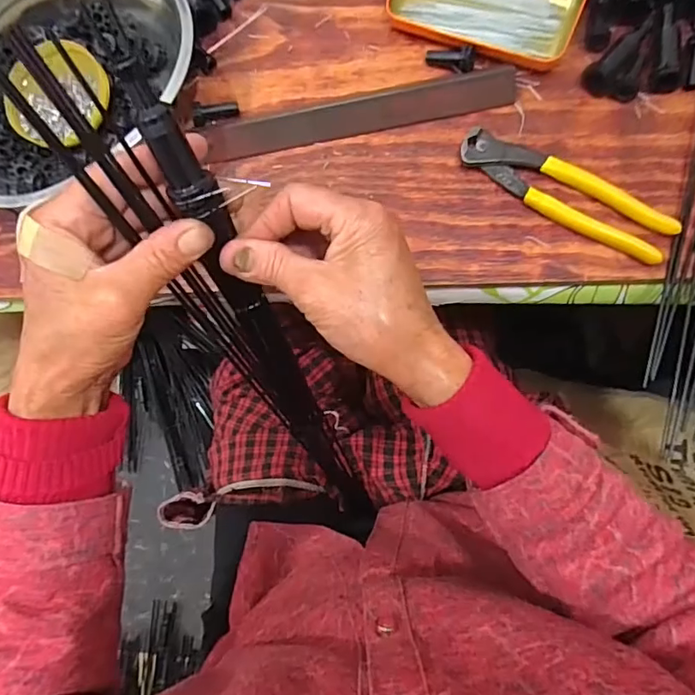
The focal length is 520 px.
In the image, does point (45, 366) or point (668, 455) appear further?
point (668, 455)

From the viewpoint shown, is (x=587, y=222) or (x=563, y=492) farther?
(x=587, y=222)

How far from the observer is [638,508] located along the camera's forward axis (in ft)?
0.912

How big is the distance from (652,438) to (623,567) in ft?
1.295

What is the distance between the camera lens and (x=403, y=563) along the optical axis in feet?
1.267

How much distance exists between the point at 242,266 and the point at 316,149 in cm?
19.6

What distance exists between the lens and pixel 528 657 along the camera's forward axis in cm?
22.9

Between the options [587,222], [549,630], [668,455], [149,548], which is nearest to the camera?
[549,630]

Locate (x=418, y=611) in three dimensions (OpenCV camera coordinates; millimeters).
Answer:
(40, 146, 287)

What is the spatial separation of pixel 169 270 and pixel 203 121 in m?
0.229

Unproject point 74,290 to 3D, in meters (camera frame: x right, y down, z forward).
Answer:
(-0.131, -0.027, 0.248)

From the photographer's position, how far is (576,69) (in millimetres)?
407

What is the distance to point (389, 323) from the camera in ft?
0.832

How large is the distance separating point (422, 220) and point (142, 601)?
1.160 meters

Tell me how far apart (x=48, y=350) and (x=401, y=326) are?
17.5 cm

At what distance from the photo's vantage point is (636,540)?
272mm

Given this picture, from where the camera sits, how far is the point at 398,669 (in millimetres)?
232

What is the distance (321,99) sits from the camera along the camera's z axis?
1.412 ft

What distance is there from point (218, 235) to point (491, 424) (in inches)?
6.70

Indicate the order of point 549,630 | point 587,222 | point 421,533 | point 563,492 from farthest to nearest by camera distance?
point 421,533 → point 587,222 → point 563,492 → point 549,630

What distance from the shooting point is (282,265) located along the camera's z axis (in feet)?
0.891

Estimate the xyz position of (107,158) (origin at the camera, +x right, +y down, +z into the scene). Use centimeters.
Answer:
(-11.3, -8.9, 24.3)

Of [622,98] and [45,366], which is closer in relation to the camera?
[45,366]
